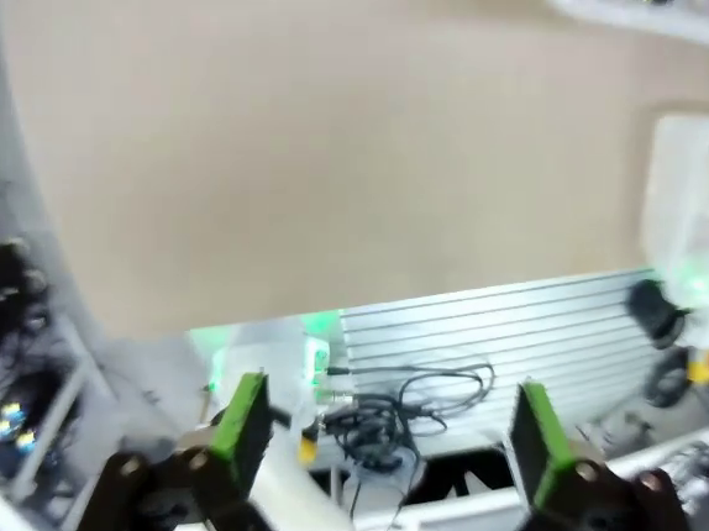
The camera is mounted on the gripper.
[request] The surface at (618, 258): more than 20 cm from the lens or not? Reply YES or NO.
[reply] YES
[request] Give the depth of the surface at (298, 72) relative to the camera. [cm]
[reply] Estimated at 37.3 cm.
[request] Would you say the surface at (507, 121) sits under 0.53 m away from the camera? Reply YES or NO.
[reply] YES
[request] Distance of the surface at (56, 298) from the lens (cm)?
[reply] Close to 154.8 cm.
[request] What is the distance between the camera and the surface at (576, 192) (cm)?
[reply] It's 43.3 cm away.
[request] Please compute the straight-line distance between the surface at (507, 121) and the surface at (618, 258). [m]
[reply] Best guess: 0.228 m.
